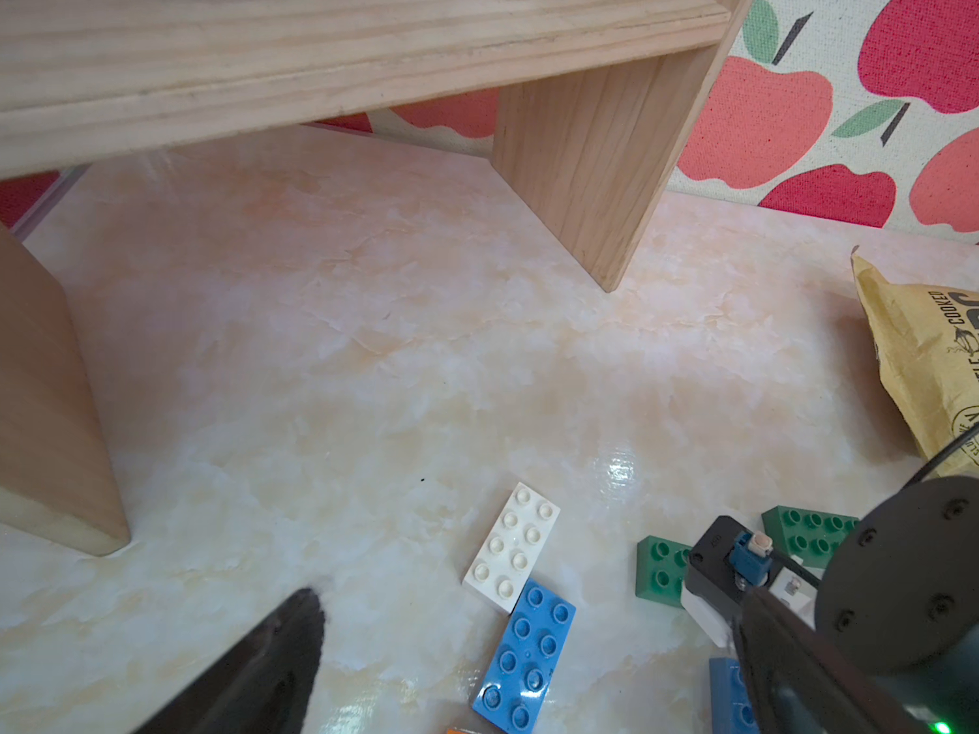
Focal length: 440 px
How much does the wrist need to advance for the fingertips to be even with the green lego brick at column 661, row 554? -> 13.1cm
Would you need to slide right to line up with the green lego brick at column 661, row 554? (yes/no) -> yes
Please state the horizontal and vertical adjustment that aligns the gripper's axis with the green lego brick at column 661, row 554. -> right: 8.0cm / down: 13.8cm
